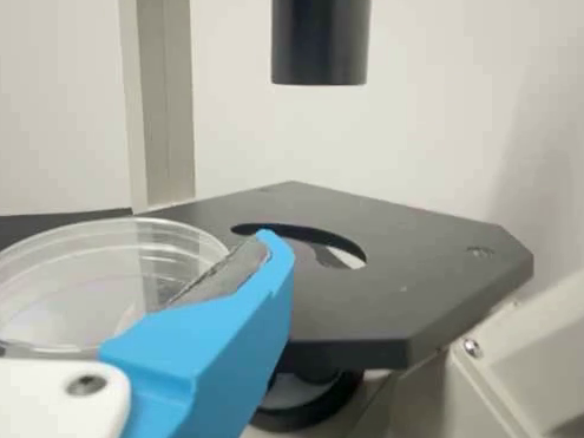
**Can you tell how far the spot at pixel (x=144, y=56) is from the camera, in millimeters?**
334 mm.

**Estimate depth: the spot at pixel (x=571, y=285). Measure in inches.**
6.4 in.

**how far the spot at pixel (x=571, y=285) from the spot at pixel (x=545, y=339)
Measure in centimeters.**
1.8 cm.

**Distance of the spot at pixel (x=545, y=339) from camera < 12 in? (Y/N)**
Y.

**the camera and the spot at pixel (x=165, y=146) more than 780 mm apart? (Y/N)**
N.

